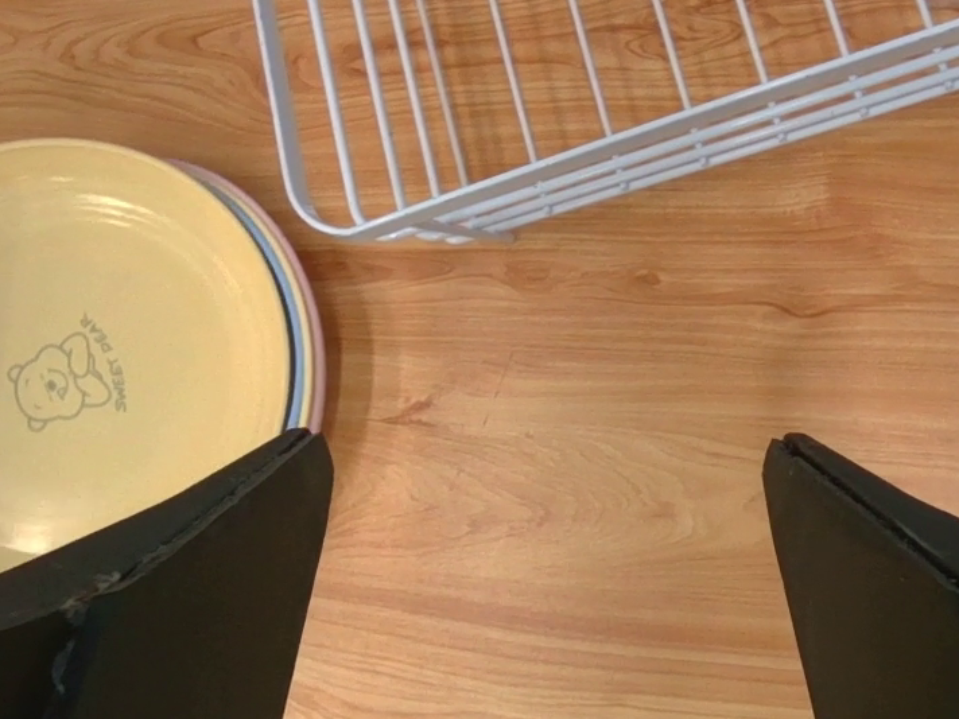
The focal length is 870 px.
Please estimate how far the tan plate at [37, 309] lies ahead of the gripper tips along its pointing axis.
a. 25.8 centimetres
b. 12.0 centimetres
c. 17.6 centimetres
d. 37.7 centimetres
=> c
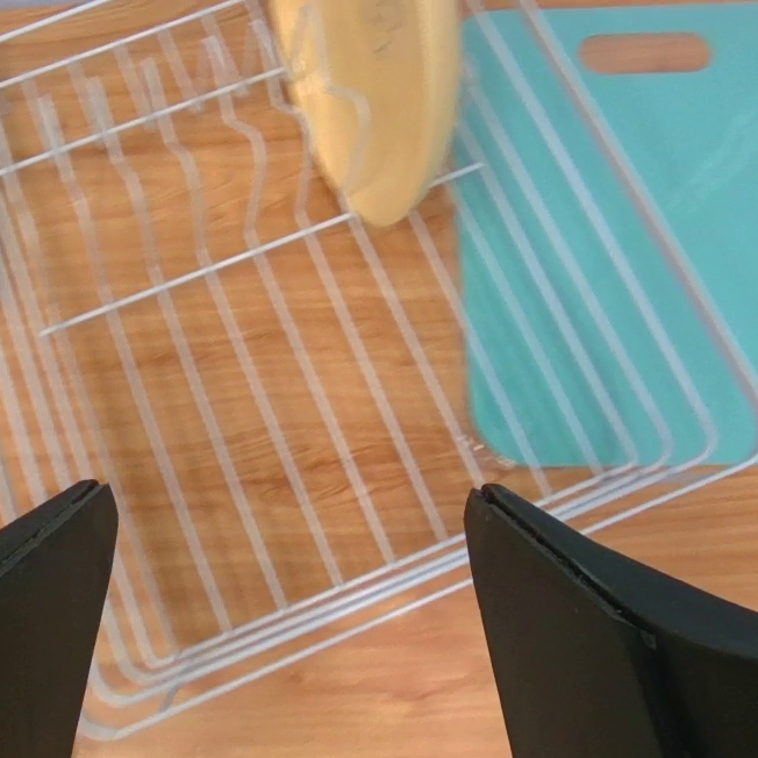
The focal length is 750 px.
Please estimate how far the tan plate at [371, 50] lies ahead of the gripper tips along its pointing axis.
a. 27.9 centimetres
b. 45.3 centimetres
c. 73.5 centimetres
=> a
